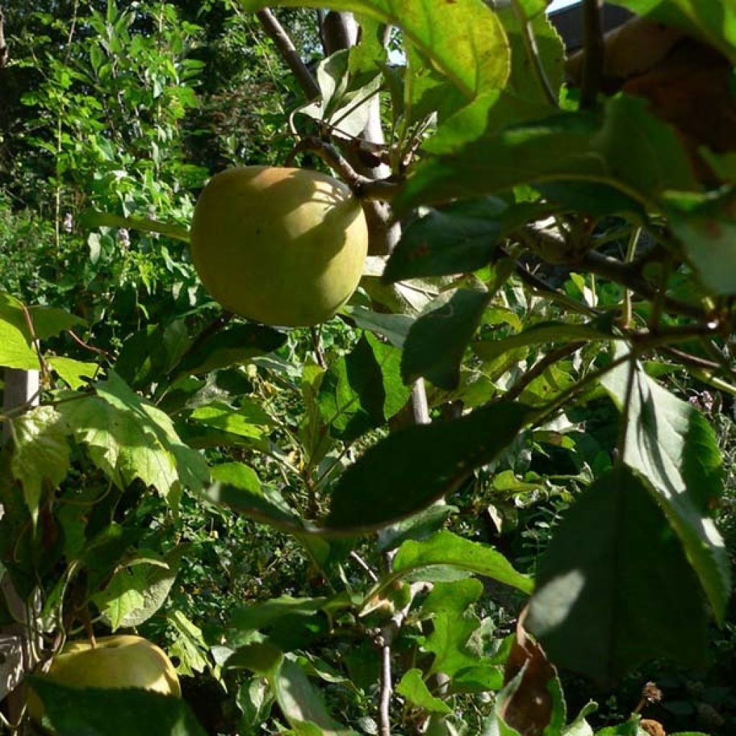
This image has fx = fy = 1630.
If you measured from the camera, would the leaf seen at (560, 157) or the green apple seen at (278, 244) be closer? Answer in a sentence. I'd say the leaf.
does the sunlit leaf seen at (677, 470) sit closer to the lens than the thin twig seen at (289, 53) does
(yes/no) Yes.
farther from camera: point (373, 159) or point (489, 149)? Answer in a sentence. That would be point (373, 159).
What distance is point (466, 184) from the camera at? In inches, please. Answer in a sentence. I'd estimate 17.9 inches.
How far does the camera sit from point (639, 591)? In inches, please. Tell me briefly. Depth: 19.6 inches.
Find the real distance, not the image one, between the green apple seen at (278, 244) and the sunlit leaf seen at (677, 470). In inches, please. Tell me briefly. Looks like 7.9 inches.
